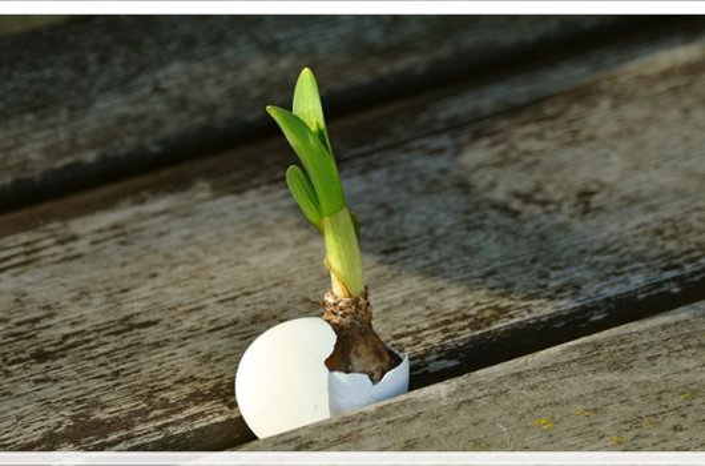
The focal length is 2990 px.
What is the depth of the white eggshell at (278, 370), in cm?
94.8
